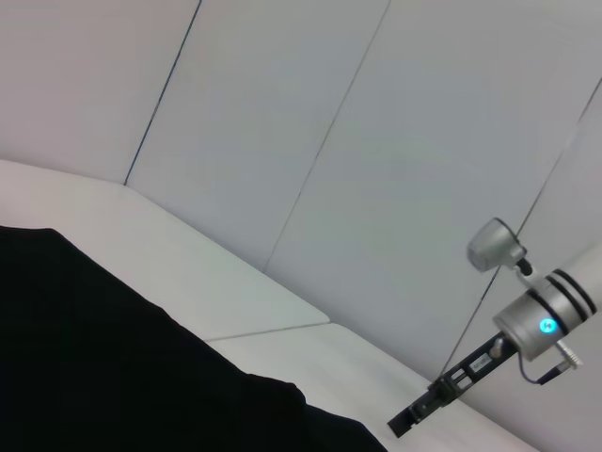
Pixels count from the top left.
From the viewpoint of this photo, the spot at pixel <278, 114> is 107 cm away.
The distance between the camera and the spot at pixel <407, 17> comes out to 96 cm.
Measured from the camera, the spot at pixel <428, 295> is 93 cm away.
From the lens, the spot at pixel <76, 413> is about 44 cm away.
